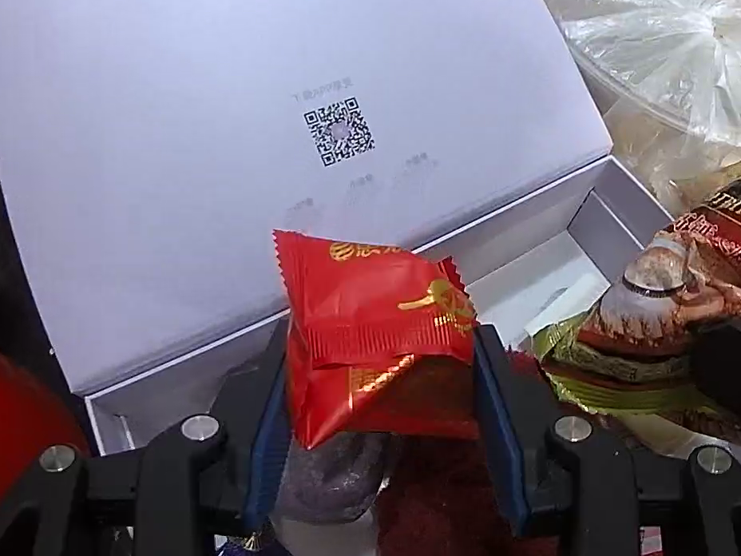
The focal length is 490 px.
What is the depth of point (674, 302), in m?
0.092
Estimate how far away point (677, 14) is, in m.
0.192
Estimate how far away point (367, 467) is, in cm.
14.4
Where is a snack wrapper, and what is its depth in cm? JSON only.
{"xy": [381, 321], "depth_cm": 9.5}
